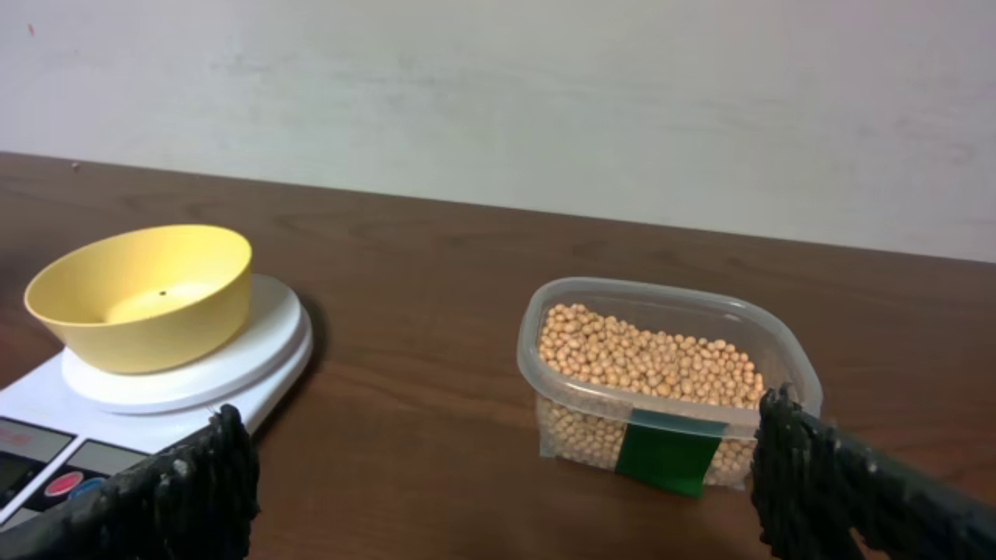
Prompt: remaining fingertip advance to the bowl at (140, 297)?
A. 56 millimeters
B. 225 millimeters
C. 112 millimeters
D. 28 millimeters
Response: B

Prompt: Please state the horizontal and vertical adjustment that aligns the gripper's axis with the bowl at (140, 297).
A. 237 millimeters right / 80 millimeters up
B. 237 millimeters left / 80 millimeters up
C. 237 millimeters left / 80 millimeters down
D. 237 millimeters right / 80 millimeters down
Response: C

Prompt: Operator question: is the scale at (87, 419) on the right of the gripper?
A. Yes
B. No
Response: B

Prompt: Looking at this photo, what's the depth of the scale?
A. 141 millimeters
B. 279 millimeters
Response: B

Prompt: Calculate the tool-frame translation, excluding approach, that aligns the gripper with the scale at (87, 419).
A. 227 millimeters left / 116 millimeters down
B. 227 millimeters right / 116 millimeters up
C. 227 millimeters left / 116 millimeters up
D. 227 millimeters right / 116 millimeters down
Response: A

